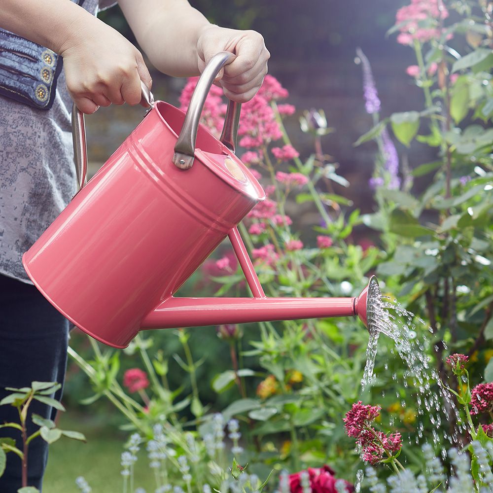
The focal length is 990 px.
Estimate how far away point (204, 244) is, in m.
1.204
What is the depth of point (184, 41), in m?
1.361
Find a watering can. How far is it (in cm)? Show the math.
Location: (162, 231)
Opposite edges: (24, 254), (374, 278)
Apparent span = √((374 - 24)² + (278 - 254)²) = 351 px
Real span ≈ 42.0 cm
Distance from the camera = focal length × real span / apparent span = 990 × 42.0 / 351 = 118.5 cm
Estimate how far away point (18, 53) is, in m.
1.301
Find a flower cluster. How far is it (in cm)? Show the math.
Location: (369, 433)
Opposite edges: (351, 408), (389, 456)
Apparent span = √((389 - 351)² + (456 - 408)²) = 61 px
Real span ≈ 7.1 cm
Distance from the camera = focal length × real span / apparent span = 990 × 7.1 / 61 = 115.2 cm
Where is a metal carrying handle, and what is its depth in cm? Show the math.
Location: (196, 110)
Opposite edges: (187, 168), (227, 51)
Apparent span = √((227 - 187)² + (168 - 51)²) = 124 px
Real span ≈ 14.2 cm
Distance from the camera = focal length × real span / apparent span = 990 × 14.2 / 124 = 113.4 cm
